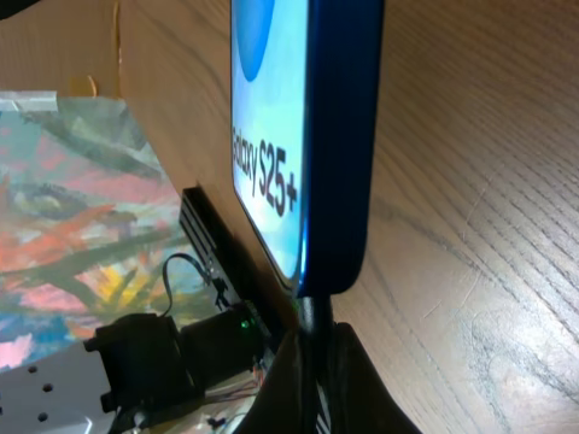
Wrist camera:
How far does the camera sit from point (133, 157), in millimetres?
about 867 mm
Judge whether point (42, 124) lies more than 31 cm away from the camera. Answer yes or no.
yes
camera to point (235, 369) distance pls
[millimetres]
about 368 mm
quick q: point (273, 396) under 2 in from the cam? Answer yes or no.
no
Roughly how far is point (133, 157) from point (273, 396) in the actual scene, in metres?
about 0.883 m
